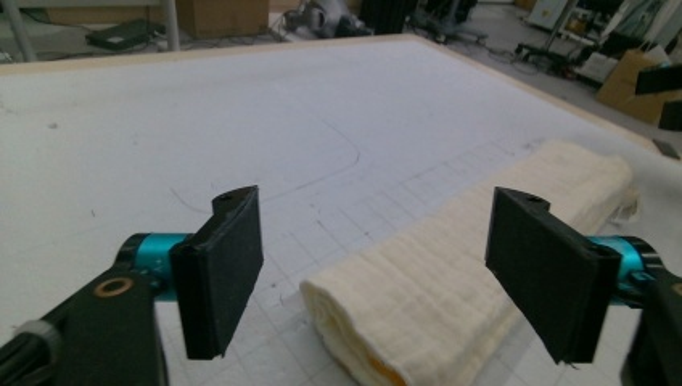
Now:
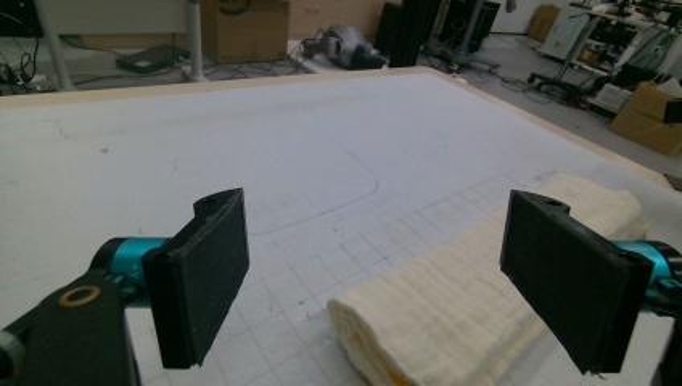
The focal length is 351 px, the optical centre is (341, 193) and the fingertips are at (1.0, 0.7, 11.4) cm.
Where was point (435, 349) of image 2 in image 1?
[418, 332]
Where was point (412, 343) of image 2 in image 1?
[393, 326]
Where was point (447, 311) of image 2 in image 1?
[432, 289]
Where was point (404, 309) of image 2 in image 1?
[384, 289]
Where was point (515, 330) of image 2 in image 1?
[504, 307]
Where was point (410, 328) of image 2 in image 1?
[391, 310]
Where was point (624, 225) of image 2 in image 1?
[616, 192]
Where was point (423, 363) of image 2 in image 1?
[405, 348]
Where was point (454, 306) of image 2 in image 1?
[439, 283]
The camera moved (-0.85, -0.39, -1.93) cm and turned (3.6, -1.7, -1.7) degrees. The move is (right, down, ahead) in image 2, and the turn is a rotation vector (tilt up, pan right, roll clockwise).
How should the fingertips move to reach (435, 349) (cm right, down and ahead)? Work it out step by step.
Match in image 1: (418, 332)
Lens distortion: small, but there's too little parallax to triangulate reliably
Depth: about 15.8 cm
Right of the camera = (x - centre x) * depth / focal length = (435 - 341) * 15.8 / 351 = 4.2 cm
Down from the camera = (y - centre y) * depth / focal length = (349 - 193) * 15.8 / 351 = 7.0 cm
Offset = (right, down, depth) - fingertips = (4.2, 7.0, 15.8) - (1.0, 0.7, 11.4) = (3.2, 6.3, 4.4) cm
Would the fingertips close on that exact spot? no
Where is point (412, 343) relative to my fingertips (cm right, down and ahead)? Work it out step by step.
Match in image 1: (393, 326)
Lens distortion: small
With the camera's turn undone = (393, 326) rotated by (-3.6, 1.7, 1.7) degrees = (401, 354)
Parallax in x = 401 - 412 = -11 px
Pixels from centre = 401 - 341 = 60 px
Depth = (focal length * move right - pixels from centre * move ahead) / parallax = (351 * (-0.85) - 60 * (-1.93)) / (-11) = (-298.35 - (-115.8)) / (-11) = -182.55 / (-11) = 16.6 cm
Right of the camera = (x - centre x) * depth / focal length = (412 - 341) * 16.6 / 351 = 3.4 cm
Down from the camera = (y - centre y) * depth / focal length = (343 - 193) * 16.6 / 351 = 7.1 cm
Offset = (right, down, depth) - fingertips = (3.4, 7.1, 16.6) - (1.0, 0.7, 11.4) = (2.4, 6.4, 5.2) cm
Would the fingertips close on that exact spot? no
